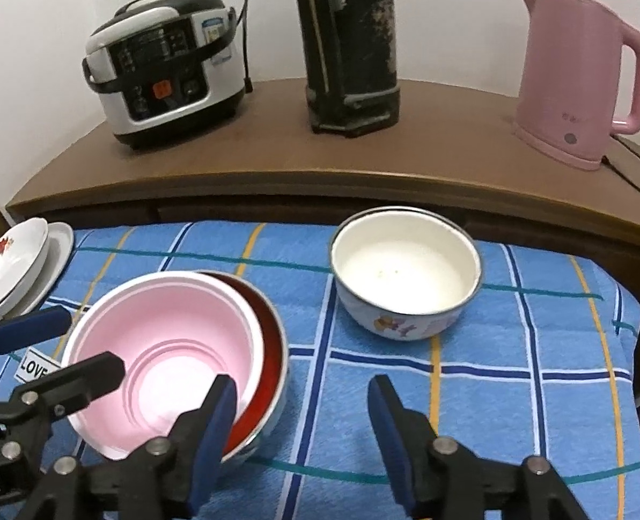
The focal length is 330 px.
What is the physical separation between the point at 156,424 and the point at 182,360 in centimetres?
4.3

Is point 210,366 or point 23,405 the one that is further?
point 210,366

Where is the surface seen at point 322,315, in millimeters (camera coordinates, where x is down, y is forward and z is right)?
(39, 228, 2)

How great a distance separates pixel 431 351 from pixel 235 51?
420mm

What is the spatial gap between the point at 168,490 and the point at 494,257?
0.919 ft

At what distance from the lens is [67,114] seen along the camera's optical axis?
49.5cm

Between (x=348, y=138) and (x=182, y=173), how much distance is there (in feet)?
0.579

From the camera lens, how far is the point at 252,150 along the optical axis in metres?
0.333

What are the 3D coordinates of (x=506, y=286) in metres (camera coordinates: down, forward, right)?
(0.017, 0.236, 0.151)

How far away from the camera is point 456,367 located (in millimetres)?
192

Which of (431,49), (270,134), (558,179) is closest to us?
(558,179)

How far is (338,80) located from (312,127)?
0.068 m

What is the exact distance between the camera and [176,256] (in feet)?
0.931

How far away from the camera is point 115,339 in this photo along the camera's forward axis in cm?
16.5

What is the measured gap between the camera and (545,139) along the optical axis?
1.010ft

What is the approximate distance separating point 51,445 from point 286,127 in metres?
0.398

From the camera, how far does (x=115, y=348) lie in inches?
6.46

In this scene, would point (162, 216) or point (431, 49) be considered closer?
point (162, 216)

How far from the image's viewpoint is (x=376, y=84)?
12.25 inches

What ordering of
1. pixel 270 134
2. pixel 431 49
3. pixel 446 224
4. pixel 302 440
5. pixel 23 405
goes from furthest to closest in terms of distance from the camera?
pixel 431 49
pixel 270 134
pixel 446 224
pixel 302 440
pixel 23 405

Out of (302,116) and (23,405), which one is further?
(302,116)

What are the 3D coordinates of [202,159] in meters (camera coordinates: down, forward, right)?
(-0.112, 0.331, -0.125)

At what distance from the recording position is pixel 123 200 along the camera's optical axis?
0.345 metres
